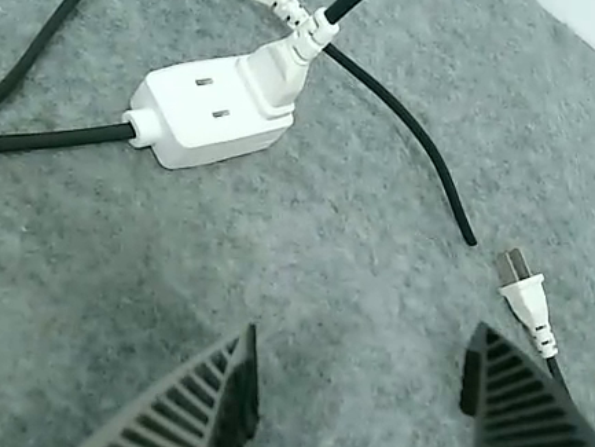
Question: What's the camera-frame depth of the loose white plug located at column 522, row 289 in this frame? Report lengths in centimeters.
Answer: 22.9 cm.

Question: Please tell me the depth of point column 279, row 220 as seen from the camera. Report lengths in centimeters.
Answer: 18.6 cm.

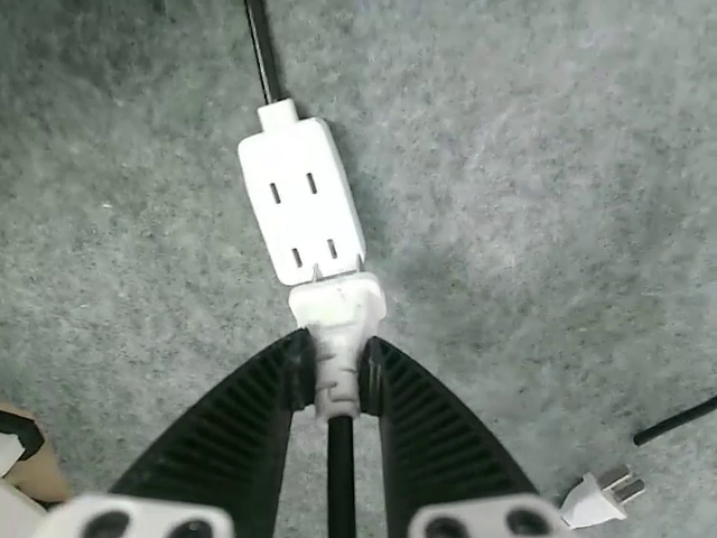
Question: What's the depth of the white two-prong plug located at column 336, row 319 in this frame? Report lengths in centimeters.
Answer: 13.8 cm.

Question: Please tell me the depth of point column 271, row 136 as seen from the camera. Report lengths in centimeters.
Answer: 16.1 cm.

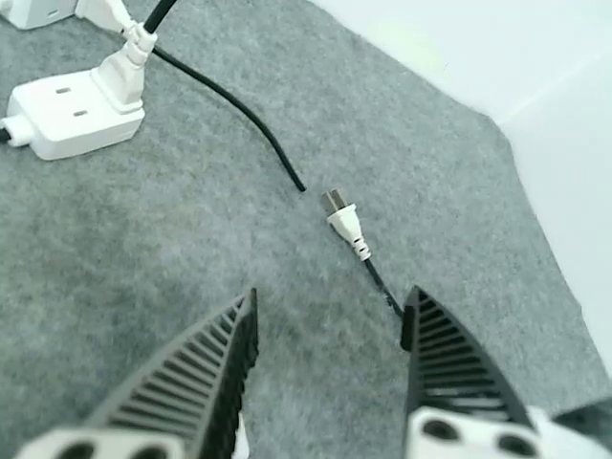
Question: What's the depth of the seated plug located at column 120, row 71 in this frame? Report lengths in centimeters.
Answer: 16.0 cm.

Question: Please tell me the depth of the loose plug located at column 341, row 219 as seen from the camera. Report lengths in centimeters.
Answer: 22.6 cm.

